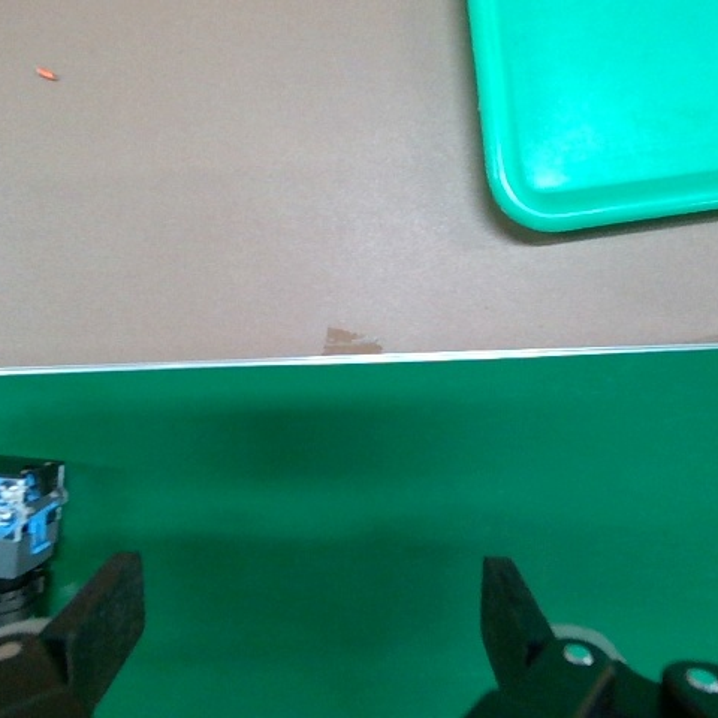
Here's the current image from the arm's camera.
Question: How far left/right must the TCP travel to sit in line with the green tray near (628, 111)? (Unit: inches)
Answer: 5.8 inches right

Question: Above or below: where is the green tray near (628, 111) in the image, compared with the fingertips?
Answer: above

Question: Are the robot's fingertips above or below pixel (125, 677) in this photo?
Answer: above

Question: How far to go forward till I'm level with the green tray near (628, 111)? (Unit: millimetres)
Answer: 137 millimetres

